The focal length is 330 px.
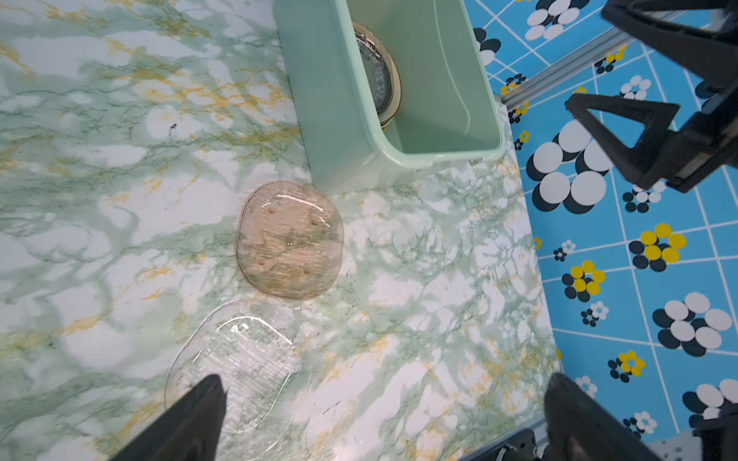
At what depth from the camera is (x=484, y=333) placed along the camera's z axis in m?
0.638

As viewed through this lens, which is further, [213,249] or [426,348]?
[426,348]

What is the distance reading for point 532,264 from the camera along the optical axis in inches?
30.94

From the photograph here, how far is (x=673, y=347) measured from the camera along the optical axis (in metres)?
0.637

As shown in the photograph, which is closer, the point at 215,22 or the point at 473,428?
the point at 215,22

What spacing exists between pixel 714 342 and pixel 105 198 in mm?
967

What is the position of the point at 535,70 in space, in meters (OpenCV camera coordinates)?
(0.443, -0.398, 0.821)

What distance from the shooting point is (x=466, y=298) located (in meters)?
0.629

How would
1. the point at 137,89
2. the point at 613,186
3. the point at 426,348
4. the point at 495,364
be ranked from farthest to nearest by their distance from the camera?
the point at 613,186, the point at 495,364, the point at 426,348, the point at 137,89

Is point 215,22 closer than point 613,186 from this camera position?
Yes

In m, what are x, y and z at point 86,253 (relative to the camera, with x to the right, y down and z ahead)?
(-0.275, 0.019, 0.336)

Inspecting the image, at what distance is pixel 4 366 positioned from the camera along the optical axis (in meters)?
0.297

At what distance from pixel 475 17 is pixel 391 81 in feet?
0.898

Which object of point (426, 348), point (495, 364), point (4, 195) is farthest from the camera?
point (495, 364)

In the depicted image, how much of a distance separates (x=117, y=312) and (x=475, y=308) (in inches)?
21.60

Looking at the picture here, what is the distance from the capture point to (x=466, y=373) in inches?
23.22

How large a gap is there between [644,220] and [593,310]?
0.711 feet

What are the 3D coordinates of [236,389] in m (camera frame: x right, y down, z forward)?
(-0.146, 0.164, 0.388)

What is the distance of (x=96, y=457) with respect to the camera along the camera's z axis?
318mm

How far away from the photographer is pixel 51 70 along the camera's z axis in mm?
343

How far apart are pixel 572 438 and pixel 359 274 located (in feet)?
1.406

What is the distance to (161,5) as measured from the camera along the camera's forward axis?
0.415 meters

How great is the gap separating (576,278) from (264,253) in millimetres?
734
